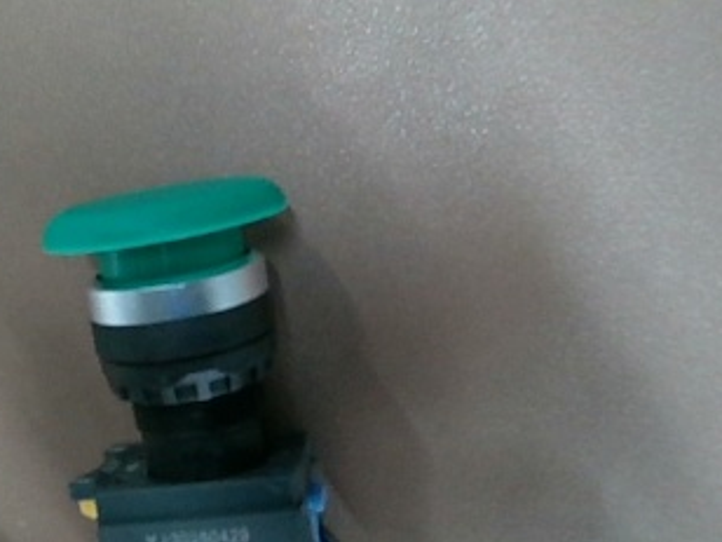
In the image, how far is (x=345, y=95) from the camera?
0.511 ft

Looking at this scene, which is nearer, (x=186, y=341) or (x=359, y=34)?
(x=186, y=341)

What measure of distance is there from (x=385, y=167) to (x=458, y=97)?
1.7 centimetres

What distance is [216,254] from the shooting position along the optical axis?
134 millimetres

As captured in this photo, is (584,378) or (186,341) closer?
(186,341)

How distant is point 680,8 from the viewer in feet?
0.503

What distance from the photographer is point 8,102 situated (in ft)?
0.516

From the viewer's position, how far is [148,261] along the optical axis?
0.131m

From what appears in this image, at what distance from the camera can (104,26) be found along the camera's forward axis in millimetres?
156

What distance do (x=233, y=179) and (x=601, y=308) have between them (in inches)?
2.62

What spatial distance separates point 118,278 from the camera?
13.2cm

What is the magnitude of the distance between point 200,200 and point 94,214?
0.051 feet

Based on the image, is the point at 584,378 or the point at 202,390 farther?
the point at 584,378

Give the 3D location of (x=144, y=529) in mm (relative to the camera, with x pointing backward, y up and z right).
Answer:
(-138, -40, -34)

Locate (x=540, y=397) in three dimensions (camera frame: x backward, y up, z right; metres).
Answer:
(-0.160, -0.022, 0.030)

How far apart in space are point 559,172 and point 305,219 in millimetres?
43

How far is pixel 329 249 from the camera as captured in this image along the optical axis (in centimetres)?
15.9

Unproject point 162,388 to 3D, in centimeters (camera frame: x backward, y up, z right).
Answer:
(-13.3, -1.7, -3.0)

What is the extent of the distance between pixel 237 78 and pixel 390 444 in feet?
0.228

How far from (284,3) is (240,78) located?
0.049ft

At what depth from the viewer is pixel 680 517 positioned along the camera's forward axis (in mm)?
162
